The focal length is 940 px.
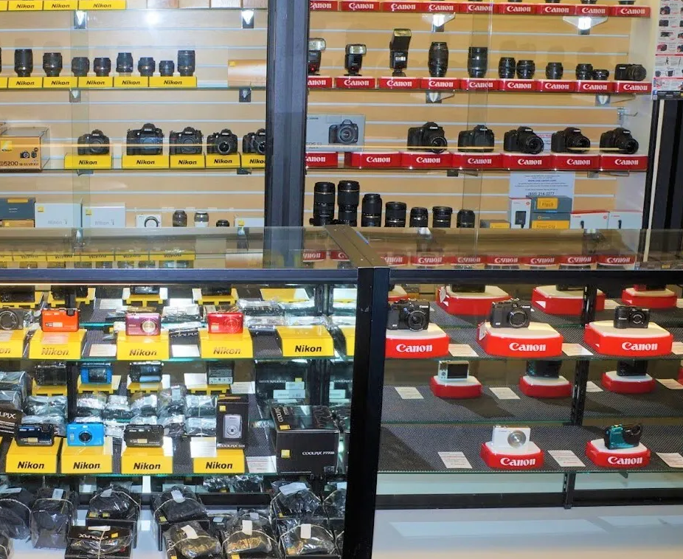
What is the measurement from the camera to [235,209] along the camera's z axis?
15.6 ft

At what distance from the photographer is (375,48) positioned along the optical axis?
4.71 metres

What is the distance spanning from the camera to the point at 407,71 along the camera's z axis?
472 centimetres

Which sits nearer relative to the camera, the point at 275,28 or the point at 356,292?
the point at 356,292

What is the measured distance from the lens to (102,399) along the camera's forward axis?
2.99 metres

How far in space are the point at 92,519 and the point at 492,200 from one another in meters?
2.83

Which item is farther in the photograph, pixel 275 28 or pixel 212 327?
pixel 275 28

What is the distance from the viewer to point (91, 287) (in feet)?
9.09

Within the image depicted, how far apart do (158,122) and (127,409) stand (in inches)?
83.5

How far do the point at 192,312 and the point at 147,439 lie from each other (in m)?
0.41

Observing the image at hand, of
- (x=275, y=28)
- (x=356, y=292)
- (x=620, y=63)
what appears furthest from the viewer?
(x=620, y=63)

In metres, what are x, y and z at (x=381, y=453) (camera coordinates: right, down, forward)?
(0.13, 0.56, 2.99)

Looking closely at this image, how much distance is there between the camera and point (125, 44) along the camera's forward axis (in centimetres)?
452

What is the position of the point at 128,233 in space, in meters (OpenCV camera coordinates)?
(-0.68, -0.15, 2.96)

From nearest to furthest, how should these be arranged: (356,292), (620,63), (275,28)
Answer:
(356,292), (275,28), (620,63)

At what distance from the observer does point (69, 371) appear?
2937 millimetres

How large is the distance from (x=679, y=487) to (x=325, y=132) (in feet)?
7.61

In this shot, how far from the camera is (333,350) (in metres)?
2.72

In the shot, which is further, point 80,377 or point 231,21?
point 231,21

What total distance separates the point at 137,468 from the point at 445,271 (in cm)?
108

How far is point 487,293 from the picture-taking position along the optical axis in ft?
10.2

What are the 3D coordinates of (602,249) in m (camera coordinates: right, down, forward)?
(0.84, -0.10, 3.04)

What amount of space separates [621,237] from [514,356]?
673 mm
